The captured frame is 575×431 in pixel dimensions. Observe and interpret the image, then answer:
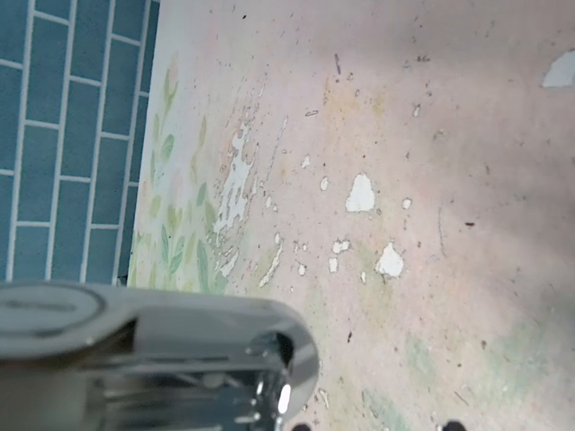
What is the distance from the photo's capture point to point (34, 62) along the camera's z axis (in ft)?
1.940

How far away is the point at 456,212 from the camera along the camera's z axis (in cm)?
14.3

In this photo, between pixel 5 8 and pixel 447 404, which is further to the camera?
pixel 5 8

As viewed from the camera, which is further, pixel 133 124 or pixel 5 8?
pixel 133 124

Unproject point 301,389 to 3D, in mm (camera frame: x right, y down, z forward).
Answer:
(4, 36, 94)

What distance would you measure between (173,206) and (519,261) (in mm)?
392

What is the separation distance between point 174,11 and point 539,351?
0.517 meters

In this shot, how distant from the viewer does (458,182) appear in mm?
143

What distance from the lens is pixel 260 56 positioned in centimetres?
29.8

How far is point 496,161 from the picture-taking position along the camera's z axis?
0.129 meters

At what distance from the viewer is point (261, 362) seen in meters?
0.088

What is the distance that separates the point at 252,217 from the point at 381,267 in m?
0.134

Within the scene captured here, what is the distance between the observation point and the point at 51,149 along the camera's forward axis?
624 millimetres

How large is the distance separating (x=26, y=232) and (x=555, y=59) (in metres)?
0.677

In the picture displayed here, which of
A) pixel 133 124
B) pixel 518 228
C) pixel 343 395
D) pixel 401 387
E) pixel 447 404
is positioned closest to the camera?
pixel 518 228

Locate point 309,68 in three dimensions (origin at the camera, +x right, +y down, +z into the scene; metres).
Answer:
(0.015, -0.079, 0.239)

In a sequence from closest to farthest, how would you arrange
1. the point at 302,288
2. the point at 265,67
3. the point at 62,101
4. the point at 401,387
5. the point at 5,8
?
the point at 401,387, the point at 302,288, the point at 265,67, the point at 5,8, the point at 62,101

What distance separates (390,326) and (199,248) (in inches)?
9.61

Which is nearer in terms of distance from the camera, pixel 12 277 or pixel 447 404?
pixel 447 404

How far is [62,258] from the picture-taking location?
666mm

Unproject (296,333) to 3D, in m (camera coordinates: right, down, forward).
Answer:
(0.003, 0.025, 0.094)

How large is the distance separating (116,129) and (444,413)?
2.010ft

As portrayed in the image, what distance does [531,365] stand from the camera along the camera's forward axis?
0.115m
